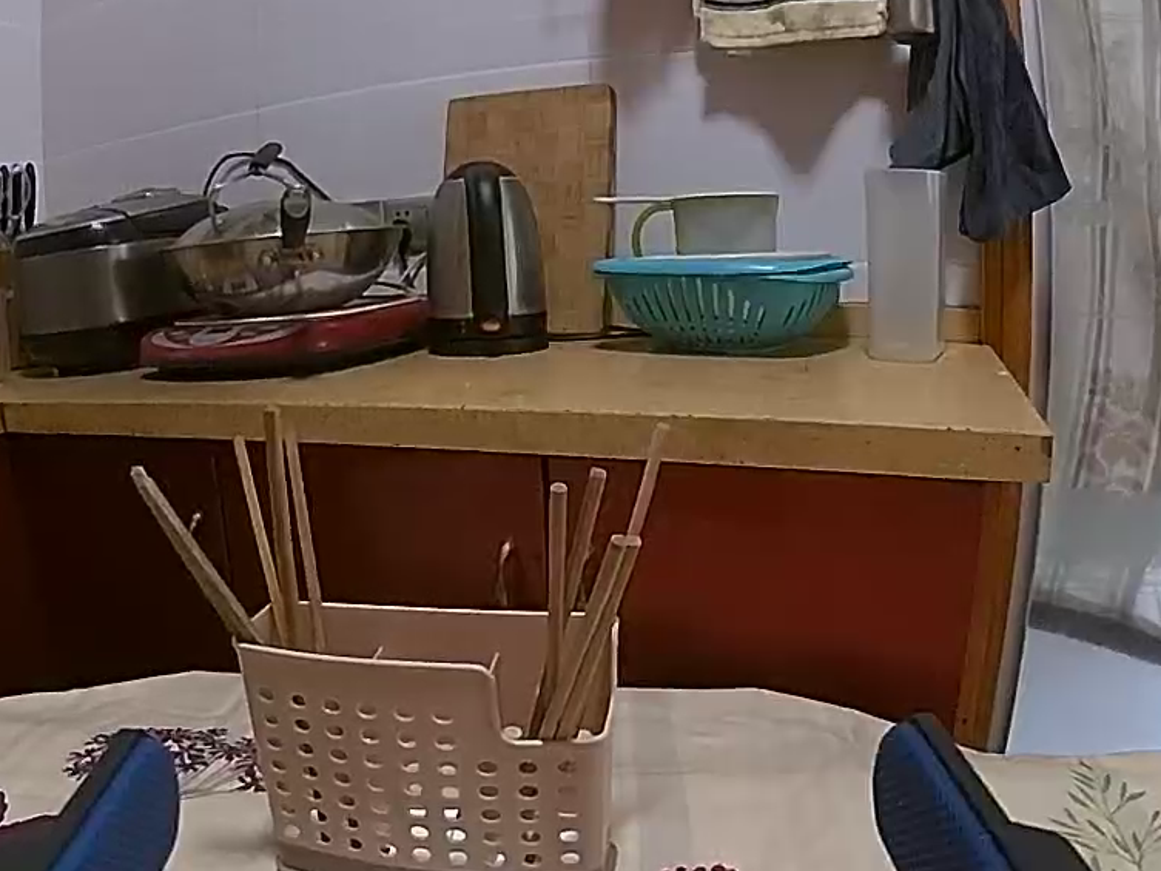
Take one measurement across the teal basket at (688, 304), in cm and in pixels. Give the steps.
Physical span: about 24.9 cm
Edges: (617, 305), (833, 305)
Span in pixels = 833 - 617 = 216 px
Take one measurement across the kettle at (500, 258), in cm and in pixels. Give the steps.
Physical span: about 13.4 cm
Edges: (429, 258), (541, 258)
Span in pixels = 541 - 429 = 112 px
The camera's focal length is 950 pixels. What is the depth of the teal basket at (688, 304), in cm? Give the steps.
Distance = focal length * physical span / span in pixels = 950 * 24.9 / 216 = 109.5 cm
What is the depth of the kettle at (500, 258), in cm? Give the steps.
Distance = focal length * physical span / span in pixels = 950 * 13.4 / 112 = 113.7 cm
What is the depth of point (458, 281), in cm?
110.2
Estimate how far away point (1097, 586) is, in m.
1.326
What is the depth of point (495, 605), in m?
0.859
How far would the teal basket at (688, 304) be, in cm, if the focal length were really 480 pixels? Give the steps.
Distance = focal length * physical span / span in pixels = 480 * 24.9 / 216 = 55.3 cm
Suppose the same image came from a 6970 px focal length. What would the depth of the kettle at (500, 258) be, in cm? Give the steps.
Distance = focal length * physical span / span in pixels = 6970 * 13.4 / 112 = 833.9 cm
